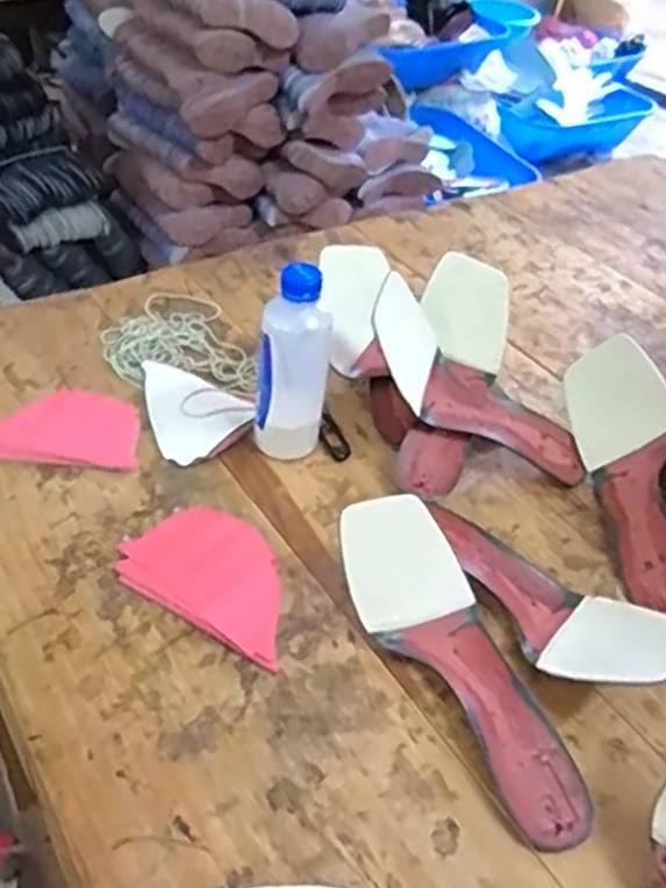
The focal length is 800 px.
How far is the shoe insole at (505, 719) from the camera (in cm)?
54.4
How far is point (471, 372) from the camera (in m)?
0.697
